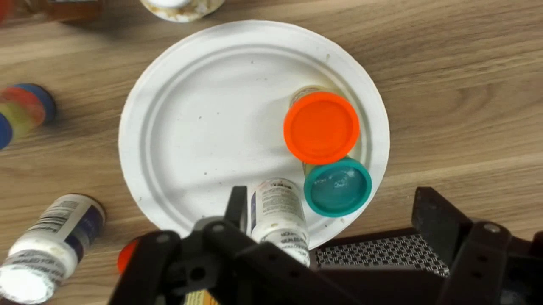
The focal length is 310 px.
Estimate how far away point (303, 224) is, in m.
0.236
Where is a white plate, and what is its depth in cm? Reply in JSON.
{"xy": [199, 135], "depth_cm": 26.0}
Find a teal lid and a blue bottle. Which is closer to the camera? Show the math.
Teal lid: pixel (337, 187), depth ≈ 23.7 cm
Blue bottle: pixel (26, 109), depth ≈ 21.3 cm
Depths: 21.3 < 23.7
Closer: blue bottle
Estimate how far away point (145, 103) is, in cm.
22.6
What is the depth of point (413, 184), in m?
0.302
